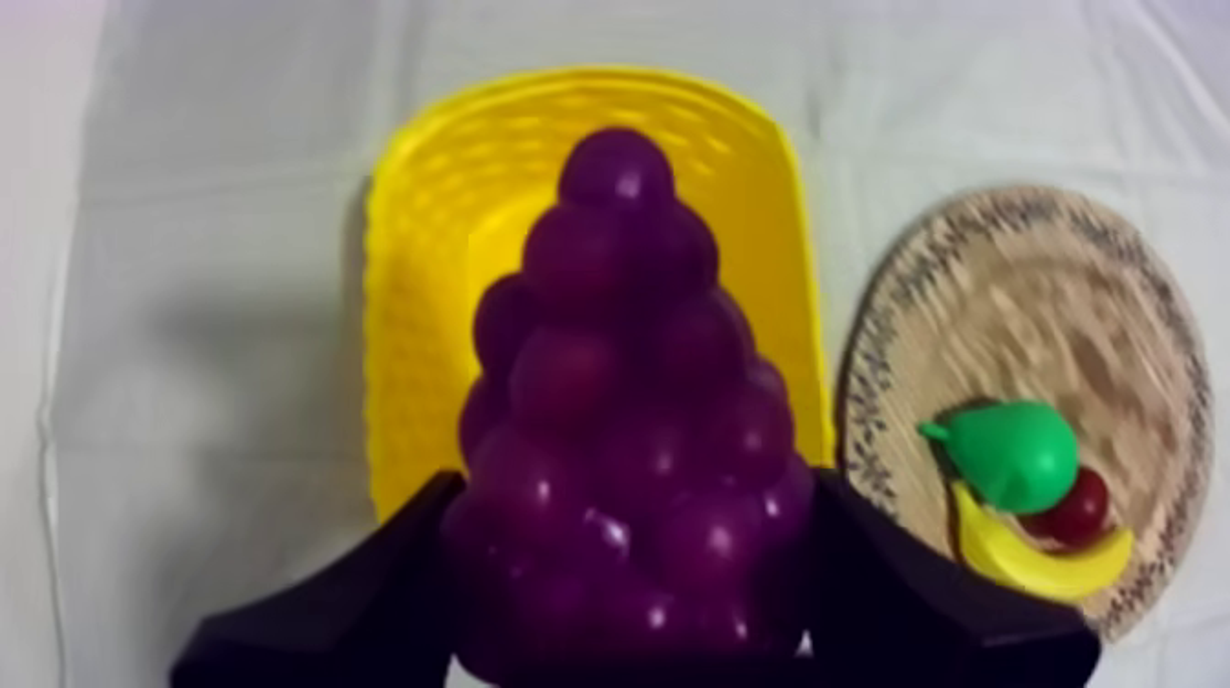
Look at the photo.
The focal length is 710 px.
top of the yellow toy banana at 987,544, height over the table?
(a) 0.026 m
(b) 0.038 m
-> b
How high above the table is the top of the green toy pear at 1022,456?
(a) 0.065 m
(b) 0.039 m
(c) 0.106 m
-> a
